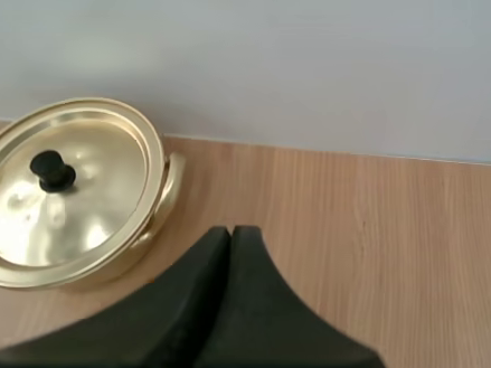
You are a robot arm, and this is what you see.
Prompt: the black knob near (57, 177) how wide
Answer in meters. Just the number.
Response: 0.02

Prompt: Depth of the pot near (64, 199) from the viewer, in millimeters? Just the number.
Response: 341

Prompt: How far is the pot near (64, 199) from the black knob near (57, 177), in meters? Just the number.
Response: 0.02

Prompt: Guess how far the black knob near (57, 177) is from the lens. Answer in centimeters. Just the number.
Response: 33

